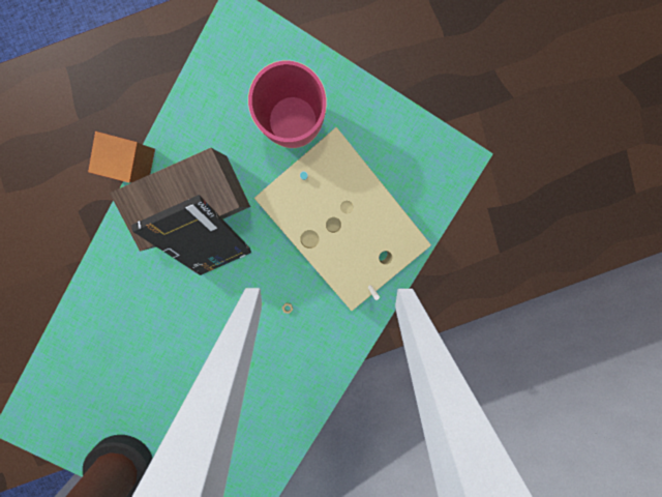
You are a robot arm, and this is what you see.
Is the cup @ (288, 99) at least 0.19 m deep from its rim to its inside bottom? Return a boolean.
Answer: False
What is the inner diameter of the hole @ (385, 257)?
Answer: 0.02 m
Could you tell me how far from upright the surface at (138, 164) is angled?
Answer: 1 deg
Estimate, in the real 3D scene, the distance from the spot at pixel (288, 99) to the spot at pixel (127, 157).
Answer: 0.21 m
